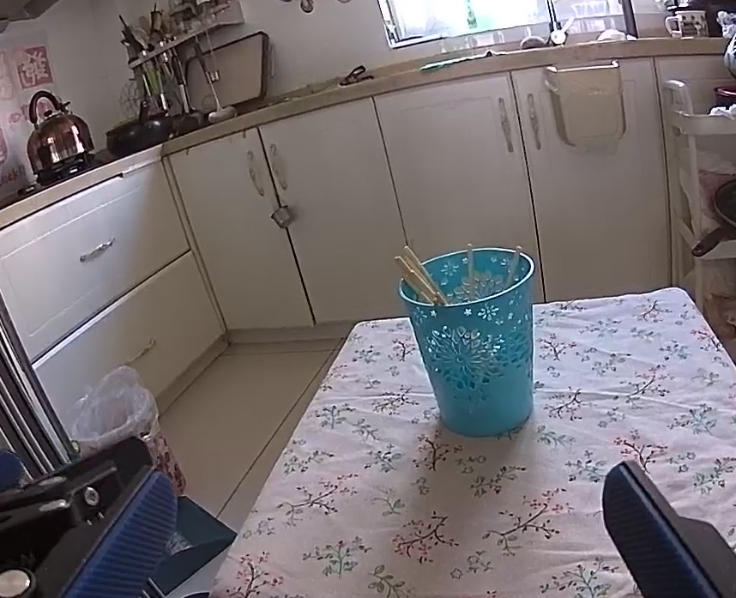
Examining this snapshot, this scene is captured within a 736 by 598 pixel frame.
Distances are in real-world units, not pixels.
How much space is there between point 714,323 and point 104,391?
1.430 m

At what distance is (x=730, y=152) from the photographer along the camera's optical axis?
1041 millimetres

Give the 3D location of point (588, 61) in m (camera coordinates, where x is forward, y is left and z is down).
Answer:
(1.106, -0.524, -0.583)

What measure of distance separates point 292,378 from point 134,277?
1.889 ft

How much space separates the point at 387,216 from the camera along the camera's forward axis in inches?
57.95

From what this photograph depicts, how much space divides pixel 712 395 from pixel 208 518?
3.388 feet

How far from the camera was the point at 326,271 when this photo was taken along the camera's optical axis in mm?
1619

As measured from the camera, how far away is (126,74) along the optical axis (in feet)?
6.209

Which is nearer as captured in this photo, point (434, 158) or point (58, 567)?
point (58, 567)

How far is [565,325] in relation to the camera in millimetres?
664

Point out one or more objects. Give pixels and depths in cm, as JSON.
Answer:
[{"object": "turquoise perforated holder", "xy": [468, 339], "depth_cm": 46.1}, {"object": "floral cloth", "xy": [503, 522], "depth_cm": 40.1}]

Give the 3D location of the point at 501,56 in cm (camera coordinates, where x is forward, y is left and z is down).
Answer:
(118.3, -32.4, -60.6)

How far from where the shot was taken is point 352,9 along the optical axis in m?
1.713

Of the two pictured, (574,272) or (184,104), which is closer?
(574,272)

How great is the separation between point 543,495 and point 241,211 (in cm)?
139.4

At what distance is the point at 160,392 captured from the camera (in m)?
1.544

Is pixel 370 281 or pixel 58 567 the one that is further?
pixel 370 281

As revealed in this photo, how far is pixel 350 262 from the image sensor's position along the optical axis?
1577mm
